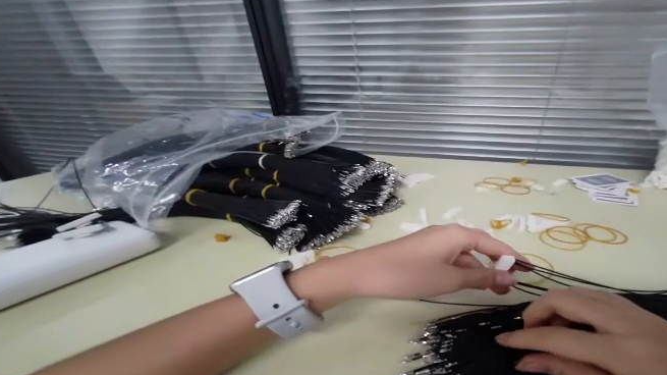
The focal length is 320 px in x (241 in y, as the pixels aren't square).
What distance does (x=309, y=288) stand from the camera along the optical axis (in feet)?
0.563

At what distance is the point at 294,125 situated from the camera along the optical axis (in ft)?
1.582

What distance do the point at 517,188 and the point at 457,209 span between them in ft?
0.470

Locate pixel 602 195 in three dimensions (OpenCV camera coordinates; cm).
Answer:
(37.3, 1.1, 37.2)

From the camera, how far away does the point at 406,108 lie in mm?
679

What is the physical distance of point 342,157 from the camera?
0.433m

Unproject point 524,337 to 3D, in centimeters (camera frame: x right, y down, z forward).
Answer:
(10.5, 11.1, 15.0)

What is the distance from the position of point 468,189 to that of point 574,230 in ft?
0.547

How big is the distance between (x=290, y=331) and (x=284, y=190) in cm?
27.3

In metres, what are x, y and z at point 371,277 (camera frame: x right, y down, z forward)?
(0.021, 0.066, 0.173)

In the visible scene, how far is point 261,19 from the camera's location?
26.25 inches

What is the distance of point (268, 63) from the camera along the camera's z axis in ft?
2.293

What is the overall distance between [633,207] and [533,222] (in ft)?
0.539

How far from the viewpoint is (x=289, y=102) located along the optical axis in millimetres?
742

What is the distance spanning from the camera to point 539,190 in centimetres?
40.9

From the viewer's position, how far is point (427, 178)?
0.492 meters
